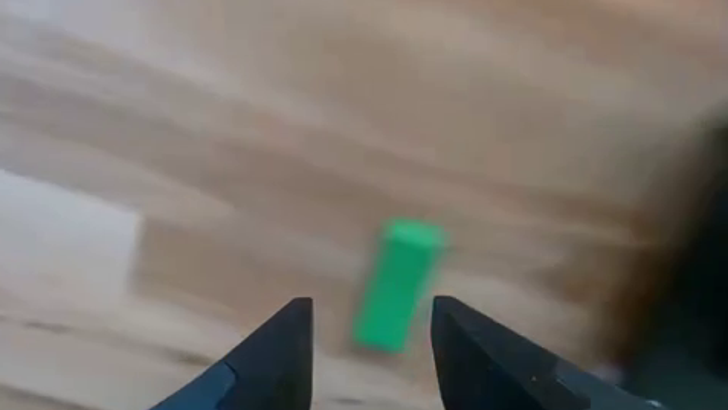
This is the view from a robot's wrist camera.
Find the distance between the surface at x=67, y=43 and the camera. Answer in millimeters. 169 millimeters
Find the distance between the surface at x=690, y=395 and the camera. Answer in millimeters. 187 millimeters
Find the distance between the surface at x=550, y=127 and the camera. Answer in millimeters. 182 millimeters
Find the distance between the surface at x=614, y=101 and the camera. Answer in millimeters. 181 millimeters
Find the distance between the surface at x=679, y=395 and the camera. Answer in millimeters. 189 millimeters
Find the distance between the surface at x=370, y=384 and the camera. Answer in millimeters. 198 millimeters
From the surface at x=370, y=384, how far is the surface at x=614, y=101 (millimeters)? 139 millimeters
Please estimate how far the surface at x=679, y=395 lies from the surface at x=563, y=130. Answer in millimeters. 109 millimeters
